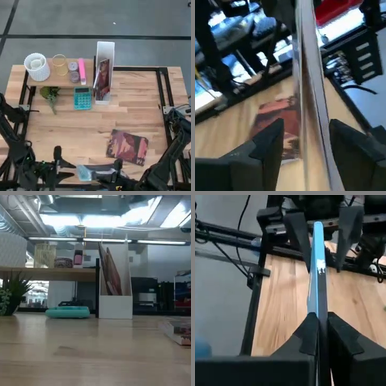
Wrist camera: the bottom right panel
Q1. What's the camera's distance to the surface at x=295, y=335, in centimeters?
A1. 7.2 centimeters.

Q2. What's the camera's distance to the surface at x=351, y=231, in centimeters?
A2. 19.6 centimeters.

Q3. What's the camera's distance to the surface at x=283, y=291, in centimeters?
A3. 47.2 centimeters.

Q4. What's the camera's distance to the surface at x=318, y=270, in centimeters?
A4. 10.0 centimeters.

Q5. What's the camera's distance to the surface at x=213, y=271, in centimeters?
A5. 160.7 centimeters.

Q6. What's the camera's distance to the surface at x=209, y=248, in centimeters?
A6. 179.3 centimeters.

